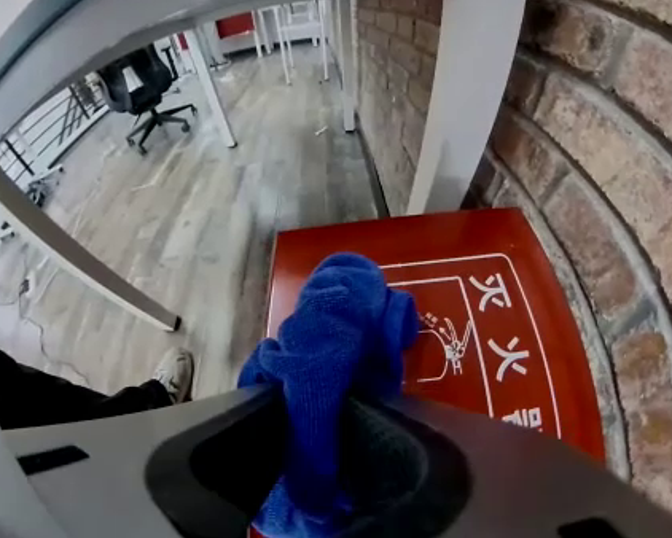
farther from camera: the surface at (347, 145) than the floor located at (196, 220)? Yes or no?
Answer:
yes
